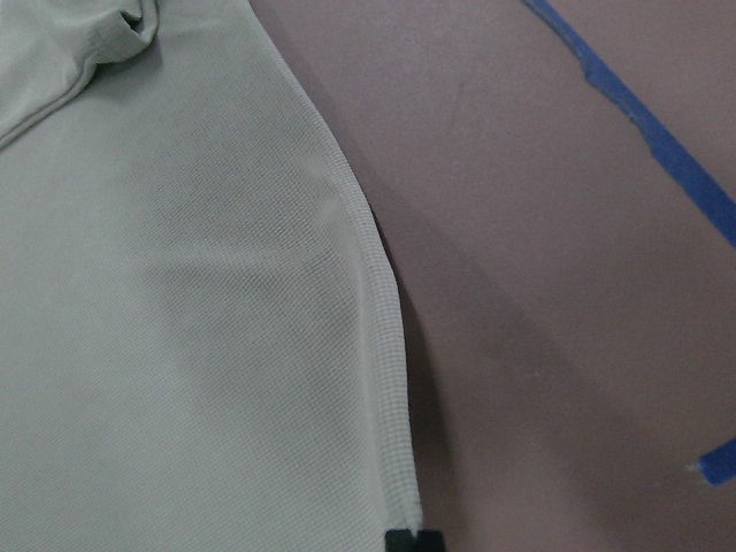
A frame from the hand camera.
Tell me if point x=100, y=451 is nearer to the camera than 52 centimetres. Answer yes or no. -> yes
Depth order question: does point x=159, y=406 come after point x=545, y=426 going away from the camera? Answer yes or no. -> yes
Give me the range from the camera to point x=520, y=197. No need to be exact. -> 22 centimetres
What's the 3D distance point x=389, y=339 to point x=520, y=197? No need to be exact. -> 8 centimetres
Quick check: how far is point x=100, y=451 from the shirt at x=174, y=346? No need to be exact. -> 7 centimetres
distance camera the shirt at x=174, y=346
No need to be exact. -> 27 centimetres
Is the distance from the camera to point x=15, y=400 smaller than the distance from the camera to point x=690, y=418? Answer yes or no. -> no
